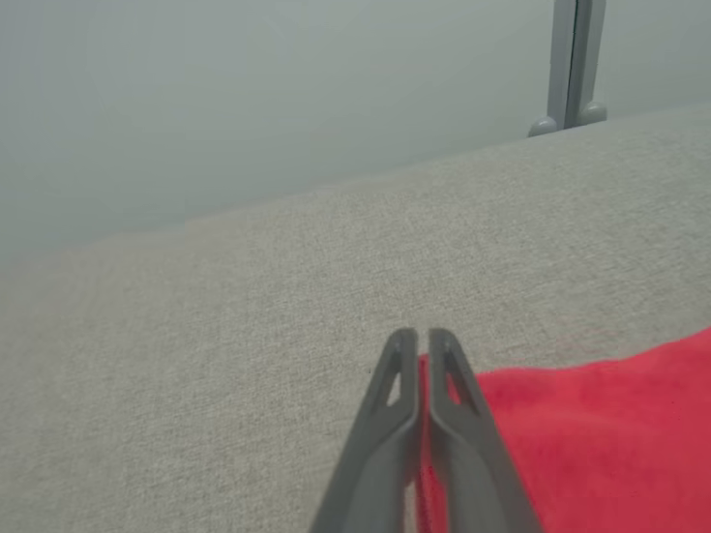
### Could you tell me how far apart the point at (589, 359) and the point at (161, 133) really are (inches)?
Best guess: 19.3 inches.

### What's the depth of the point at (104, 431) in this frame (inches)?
Close to 7.6 inches.

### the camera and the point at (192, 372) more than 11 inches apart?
nope

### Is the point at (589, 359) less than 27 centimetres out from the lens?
yep

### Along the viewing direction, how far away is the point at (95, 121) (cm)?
50.7 centimetres or so.

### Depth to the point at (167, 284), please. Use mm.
Around 265 millimetres.

